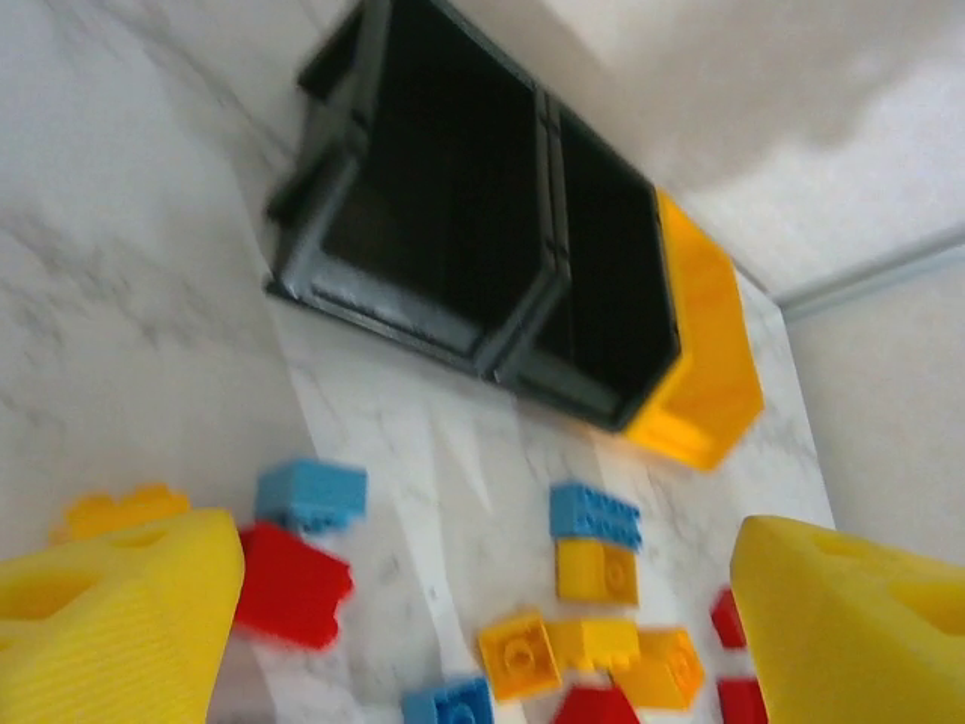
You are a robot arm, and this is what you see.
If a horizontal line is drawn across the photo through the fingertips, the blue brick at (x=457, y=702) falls below it.
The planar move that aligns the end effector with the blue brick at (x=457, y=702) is 12 millimetres left and 171 millimetres down.
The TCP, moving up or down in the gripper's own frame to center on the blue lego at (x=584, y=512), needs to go 172 millimetres down.
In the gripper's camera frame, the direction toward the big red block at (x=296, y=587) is down.
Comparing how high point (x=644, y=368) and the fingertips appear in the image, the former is higher.
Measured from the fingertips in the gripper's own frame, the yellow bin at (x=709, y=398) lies 175 millimetres right, 185 millimetres down and 326 millimetres forward.
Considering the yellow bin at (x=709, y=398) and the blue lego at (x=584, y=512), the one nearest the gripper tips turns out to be the blue lego.
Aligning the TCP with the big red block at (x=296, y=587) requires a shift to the left.
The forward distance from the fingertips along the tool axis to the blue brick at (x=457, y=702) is 73 millimetres.
